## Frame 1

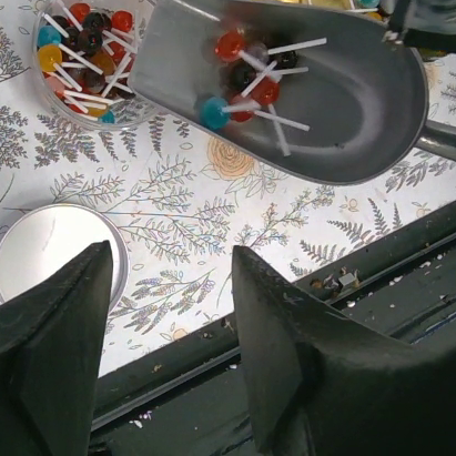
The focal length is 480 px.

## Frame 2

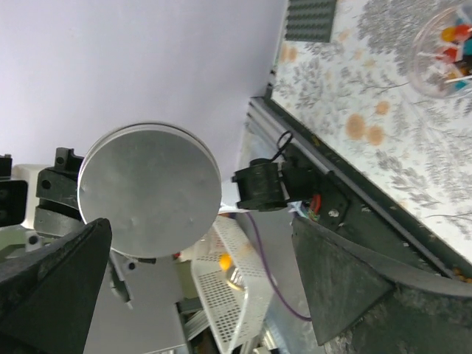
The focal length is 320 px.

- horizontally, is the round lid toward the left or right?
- Left.
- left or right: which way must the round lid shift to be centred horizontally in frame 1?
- Right.
